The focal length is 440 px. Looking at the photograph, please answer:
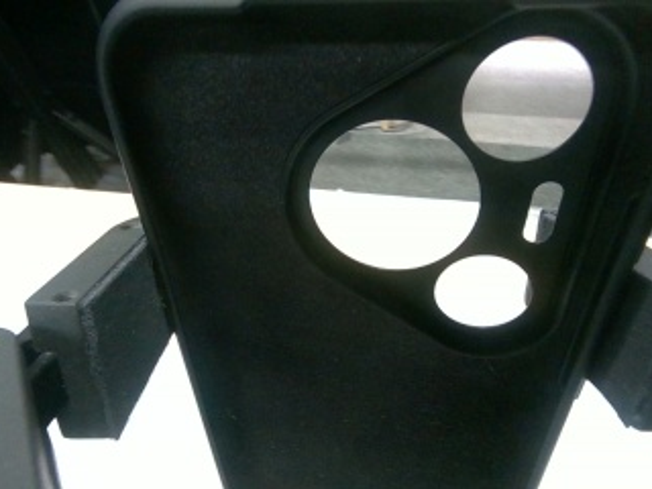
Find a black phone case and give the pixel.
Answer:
[382,265]

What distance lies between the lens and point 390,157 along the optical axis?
1464 mm

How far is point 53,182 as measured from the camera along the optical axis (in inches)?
60.28

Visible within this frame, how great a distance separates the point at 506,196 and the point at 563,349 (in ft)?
0.11

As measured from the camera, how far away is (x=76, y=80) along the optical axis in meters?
1.28

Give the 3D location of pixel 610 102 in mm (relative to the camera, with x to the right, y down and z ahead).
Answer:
(41, -21, 64)

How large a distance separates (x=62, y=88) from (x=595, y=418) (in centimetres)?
152.0

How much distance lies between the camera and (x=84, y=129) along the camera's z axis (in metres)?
1.40

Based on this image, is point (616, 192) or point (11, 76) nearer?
point (616, 192)

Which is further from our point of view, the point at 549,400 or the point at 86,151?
the point at 86,151

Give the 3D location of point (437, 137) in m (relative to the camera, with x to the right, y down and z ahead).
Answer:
(0.375, -0.361, 1.498)

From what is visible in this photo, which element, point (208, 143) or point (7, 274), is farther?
point (7, 274)

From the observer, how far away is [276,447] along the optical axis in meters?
0.10

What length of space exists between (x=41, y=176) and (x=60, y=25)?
1.580 ft

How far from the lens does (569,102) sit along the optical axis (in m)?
1.54

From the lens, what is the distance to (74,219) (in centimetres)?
47.5

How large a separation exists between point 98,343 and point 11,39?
150.6cm

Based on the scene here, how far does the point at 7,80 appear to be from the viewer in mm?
1244
